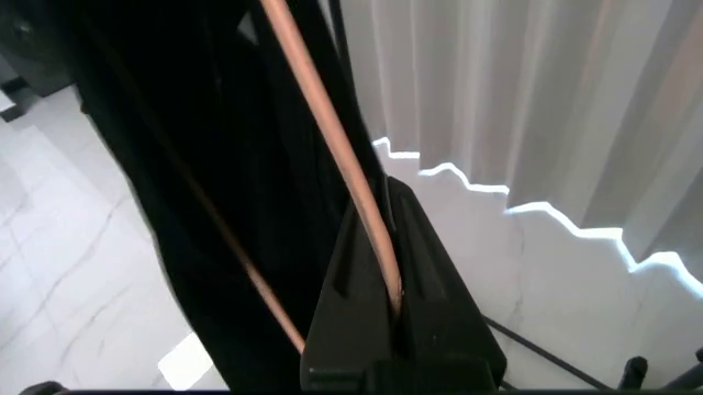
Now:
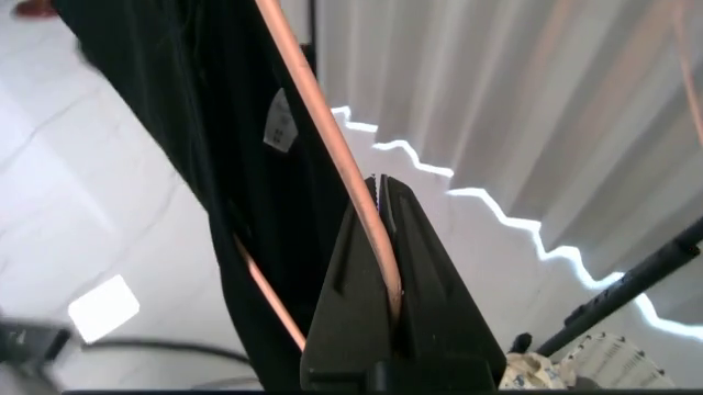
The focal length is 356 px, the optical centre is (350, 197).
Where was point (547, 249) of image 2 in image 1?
[638, 258]
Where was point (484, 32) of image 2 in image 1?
[520, 43]
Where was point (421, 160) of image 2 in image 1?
[471, 181]
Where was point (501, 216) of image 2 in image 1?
[573, 228]
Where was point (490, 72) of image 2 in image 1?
[534, 82]
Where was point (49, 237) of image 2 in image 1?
[130, 315]
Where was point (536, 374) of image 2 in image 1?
out of view
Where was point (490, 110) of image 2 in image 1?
[541, 119]
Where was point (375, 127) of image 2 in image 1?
[417, 154]
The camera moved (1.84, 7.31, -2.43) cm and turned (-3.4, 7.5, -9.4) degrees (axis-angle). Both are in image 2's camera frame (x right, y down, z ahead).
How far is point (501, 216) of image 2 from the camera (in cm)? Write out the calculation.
In image 1: (573, 228)
Lens distortion: small
Corrected for the turn = (573, 228) rotated by (3.4, -7.5, 9.4) degrees = (506, 235)
Disparity in y = 235 - 216 = 19 px
Pixels from centre = 235 - 197 = 38 px
Depth = (focal length * move down - pixels from centre * move ahead) / disparity = (356 * 7.31 - 38 * (-2.43)) / 19 = (2602.36 - (-92.34)) / 19 = 2694.7 / 19 = 141.8 cm
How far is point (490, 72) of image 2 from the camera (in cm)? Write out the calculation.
In image 1: (534, 82)
Lens distortion: small
Corrected for the turn = (534, 82) rotated by (3.4, -7.5, 9.4) degrees = (498, 93)
Disparity in y = 93 - 72 = 21 px
Pixels from centre = 93 - 197 = -104 px
Depth = (focal length * move down - pixels from centre * move ahead) / disparity = (356 * 7.31 - (-104) * (-2.43)) / 21 = (2602.36 - 252.72) / 21 = 2349.64 / 21 = 111.9 cm
